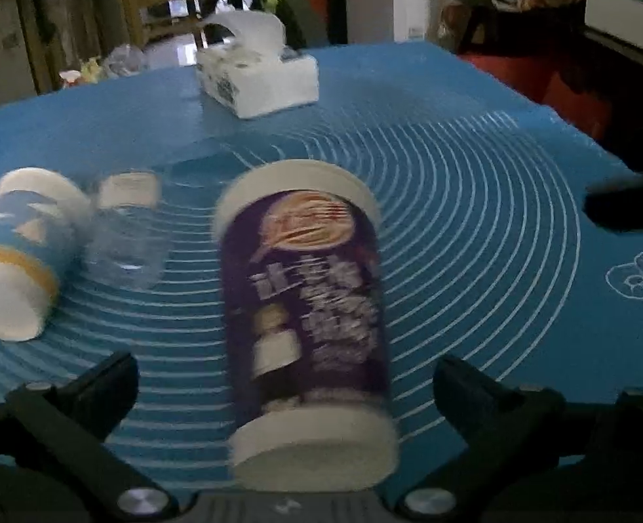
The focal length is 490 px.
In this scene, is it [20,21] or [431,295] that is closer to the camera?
[431,295]

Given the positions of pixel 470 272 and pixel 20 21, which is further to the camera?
pixel 20 21

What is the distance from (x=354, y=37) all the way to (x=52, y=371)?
188.9 centimetres

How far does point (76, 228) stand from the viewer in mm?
245

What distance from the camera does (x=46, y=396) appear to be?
0.291 feet

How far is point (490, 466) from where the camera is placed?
68mm

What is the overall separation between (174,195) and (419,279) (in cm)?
17.8

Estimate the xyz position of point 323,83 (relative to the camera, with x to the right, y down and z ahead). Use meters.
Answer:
(0.004, -0.192, 0.505)

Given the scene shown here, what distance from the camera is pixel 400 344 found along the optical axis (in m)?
0.217

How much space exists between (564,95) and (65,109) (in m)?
0.833

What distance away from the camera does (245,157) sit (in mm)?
368

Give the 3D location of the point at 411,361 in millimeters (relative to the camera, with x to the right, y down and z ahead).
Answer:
(39, 44, 209)

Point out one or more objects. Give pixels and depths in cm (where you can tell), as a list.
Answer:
- purple cup (304, 319)
- blue mat (484, 181): 32.8 cm

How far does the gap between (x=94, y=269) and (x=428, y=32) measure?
1.471m

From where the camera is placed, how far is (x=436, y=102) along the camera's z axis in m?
0.449

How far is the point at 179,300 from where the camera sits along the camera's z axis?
0.243 m

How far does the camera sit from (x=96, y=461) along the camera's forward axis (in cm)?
6.6

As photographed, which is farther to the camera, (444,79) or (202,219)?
(444,79)
